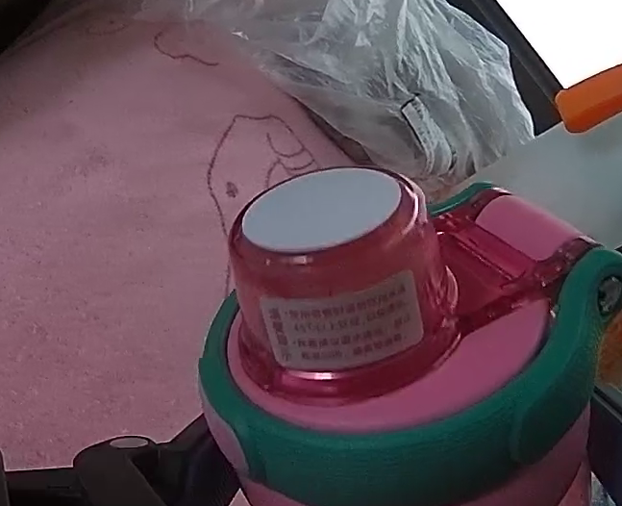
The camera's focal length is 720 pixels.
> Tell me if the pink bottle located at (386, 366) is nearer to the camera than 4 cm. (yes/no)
No.
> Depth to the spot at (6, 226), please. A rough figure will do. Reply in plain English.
Somewhere near 20 cm.
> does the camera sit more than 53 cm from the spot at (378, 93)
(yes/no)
No.
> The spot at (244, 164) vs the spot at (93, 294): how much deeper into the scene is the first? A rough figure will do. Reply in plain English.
My estimate is 8 cm.
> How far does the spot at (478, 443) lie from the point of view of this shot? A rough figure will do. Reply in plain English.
I'd estimate 9 cm.
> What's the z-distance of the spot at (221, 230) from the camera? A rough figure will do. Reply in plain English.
26 cm, roughly.
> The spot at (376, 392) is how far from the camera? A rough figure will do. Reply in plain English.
It's about 9 cm away.
